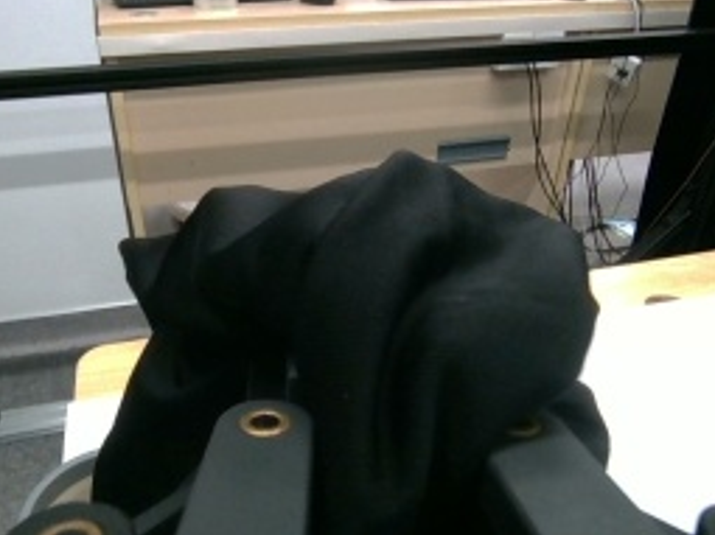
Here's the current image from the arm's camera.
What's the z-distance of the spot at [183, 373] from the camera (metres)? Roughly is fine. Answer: 0.12
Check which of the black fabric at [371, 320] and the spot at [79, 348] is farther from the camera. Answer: spot at [79, 348]
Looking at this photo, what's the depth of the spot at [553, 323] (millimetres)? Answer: 82
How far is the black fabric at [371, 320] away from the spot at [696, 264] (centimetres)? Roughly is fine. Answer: 71
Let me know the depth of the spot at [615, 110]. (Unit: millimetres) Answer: 1738
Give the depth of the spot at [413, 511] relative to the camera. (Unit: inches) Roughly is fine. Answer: 3
